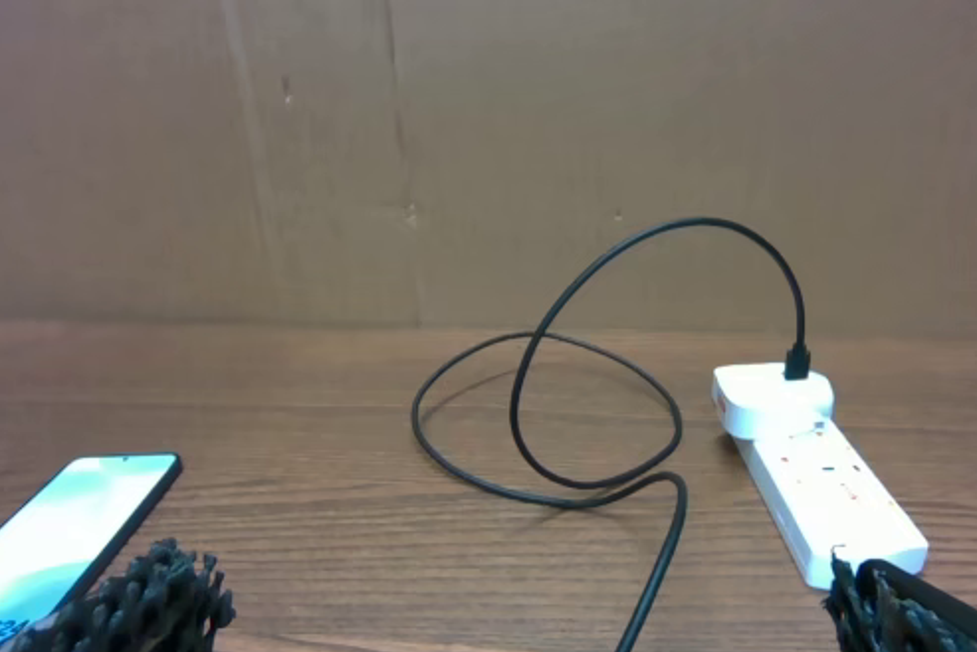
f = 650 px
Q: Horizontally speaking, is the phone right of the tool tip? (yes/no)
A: no
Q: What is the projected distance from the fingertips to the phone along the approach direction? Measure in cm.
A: Something like 19.3 cm.
